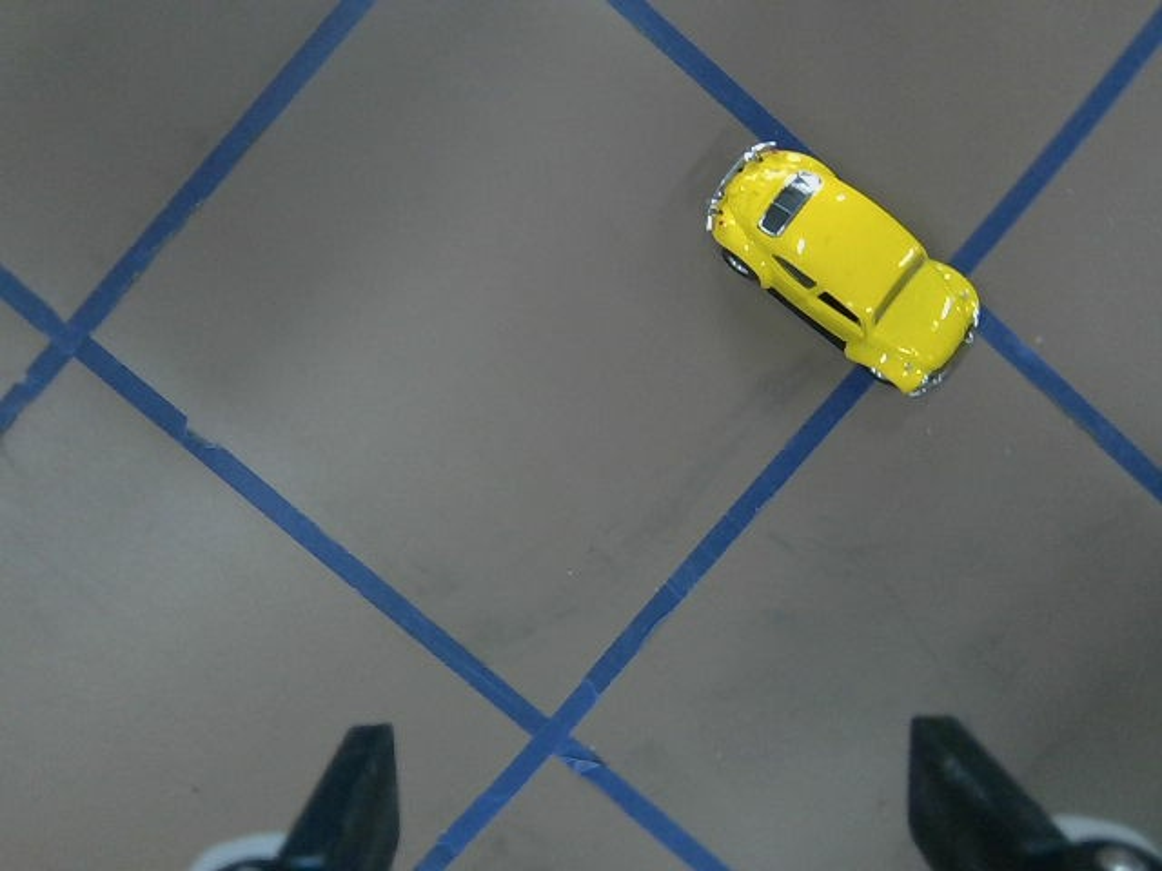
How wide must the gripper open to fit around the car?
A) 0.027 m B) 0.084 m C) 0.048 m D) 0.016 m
C) 0.048 m
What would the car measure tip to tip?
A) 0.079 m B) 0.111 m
B) 0.111 m
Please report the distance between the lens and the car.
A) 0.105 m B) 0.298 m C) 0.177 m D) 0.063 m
B) 0.298 m
